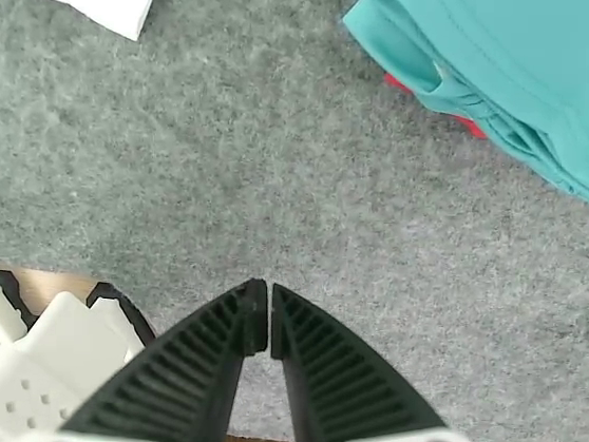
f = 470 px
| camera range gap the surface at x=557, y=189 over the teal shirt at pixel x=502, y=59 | 6.6 cm |
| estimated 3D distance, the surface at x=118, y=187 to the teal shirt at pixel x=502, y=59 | 16.7 cm |
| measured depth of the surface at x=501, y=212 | 23.4 cm |
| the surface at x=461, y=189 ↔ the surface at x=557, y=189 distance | 4.8 cm |
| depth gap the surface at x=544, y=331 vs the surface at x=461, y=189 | 3.6 cm |
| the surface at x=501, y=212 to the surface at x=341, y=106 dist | 9.7 cm |
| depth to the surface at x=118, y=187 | 21.9 cm |
